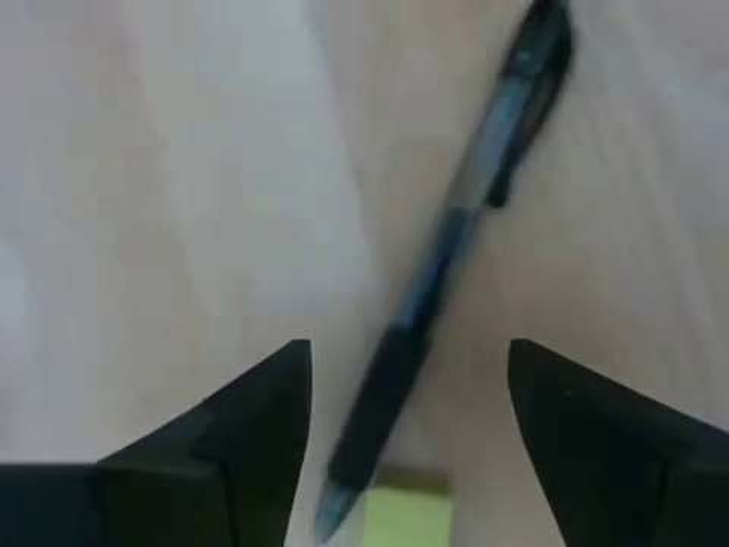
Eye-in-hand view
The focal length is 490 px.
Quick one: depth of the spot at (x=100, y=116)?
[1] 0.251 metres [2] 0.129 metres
2
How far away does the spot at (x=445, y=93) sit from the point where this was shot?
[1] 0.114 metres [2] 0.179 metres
1
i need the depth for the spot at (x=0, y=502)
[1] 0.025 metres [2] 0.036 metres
2
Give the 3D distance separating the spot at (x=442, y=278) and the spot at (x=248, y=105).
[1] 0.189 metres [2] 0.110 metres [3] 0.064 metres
3
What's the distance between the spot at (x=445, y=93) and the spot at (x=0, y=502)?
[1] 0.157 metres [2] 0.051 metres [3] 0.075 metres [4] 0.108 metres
4
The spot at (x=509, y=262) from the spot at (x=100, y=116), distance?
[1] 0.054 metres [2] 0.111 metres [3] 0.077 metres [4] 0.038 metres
2
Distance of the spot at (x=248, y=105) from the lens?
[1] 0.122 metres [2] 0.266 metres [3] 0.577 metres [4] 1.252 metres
1
